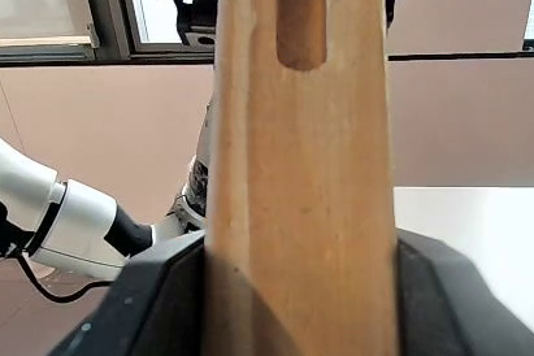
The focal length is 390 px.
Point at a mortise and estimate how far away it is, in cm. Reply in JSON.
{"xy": [303, 9], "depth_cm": 9.8}
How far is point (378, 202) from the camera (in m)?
0.087
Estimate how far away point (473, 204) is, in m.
0.813
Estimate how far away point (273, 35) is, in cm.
9.4
